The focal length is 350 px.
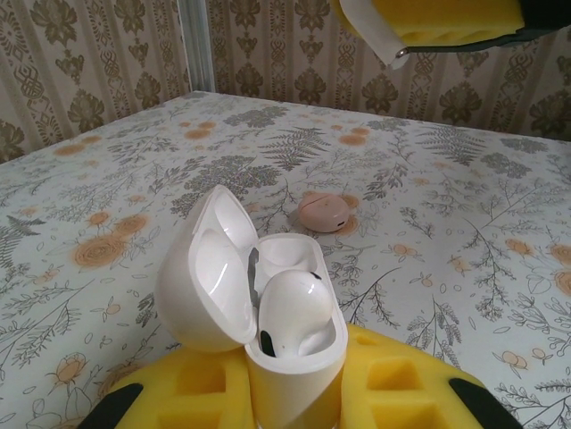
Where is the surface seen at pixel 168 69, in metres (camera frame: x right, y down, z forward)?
(-0.247, -0.299, 0.710)

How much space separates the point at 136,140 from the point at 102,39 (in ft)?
0.64

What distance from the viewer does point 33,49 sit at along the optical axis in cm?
47.7

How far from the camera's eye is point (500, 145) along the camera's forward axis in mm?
500

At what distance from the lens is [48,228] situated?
0.34 m

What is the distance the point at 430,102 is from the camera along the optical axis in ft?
2.04

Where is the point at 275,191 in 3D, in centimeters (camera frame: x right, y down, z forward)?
(-1.5, -2.6, 39.3)

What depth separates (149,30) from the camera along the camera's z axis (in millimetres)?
647

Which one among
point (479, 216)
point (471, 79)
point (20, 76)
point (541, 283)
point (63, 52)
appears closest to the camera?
point (541, 283)

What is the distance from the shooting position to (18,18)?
45.4 cm

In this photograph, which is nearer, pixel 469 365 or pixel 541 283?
pixel 469 365

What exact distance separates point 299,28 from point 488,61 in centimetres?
33.4

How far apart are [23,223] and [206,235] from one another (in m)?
0.36

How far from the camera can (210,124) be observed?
57.8 centimetres

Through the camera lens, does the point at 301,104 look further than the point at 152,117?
Yes

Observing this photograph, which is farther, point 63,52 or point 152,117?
point 152,117

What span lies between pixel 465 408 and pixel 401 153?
1.503ft

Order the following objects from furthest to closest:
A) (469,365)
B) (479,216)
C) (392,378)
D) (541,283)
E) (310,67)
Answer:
(310,67)
(479,216)
(541,283)
(469,365)
(392,378)

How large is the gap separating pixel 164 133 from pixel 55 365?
403mm

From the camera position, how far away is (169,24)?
0.69 m

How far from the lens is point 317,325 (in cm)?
6.9

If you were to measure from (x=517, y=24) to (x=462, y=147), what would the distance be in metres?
0.42

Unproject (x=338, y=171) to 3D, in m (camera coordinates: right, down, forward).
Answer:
(0.063, -0.055, 0.436)
